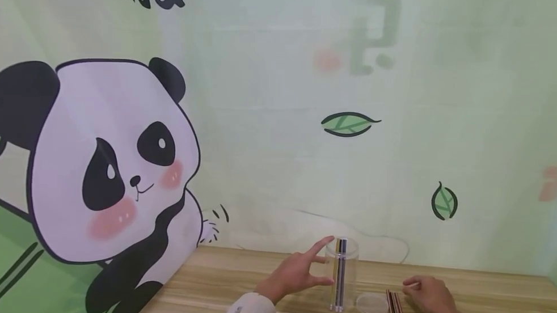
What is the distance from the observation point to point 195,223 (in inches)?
35.31

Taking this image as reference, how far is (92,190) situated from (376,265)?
0.731 m

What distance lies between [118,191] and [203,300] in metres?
0.361

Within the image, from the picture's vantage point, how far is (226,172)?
0.832 meters

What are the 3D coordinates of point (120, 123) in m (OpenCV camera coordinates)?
(-0.304, -0.069, 0.597)

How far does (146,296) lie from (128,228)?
249 millimetres

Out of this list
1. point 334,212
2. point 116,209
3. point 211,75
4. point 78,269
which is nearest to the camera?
point 78,269

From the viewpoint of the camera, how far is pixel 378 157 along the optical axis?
0.735 metres

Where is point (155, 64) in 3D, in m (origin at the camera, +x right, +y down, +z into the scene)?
(-0.262, -0.217, 0.667)

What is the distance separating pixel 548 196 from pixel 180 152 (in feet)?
3.029

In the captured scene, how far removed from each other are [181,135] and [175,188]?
0.152 metres

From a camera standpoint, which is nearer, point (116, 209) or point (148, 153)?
point (116, 209)

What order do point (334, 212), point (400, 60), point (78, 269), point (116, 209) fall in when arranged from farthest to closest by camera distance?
point (334, 212), point (400, 60), point (116, 209), point (78, 269)

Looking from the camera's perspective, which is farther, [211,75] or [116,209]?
[211,75]

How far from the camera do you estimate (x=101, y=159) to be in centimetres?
50.8

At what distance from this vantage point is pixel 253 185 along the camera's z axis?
0.825 meters

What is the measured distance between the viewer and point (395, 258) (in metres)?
0.812

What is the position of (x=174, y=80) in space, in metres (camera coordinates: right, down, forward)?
(-0.243, -0.197, 0.728)

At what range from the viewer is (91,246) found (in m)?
0.499

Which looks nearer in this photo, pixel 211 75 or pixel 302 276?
pixel 302 276

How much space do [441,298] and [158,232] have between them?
2.140 ft

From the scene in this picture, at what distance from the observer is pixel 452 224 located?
0.744m

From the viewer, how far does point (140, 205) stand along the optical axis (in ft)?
2.074
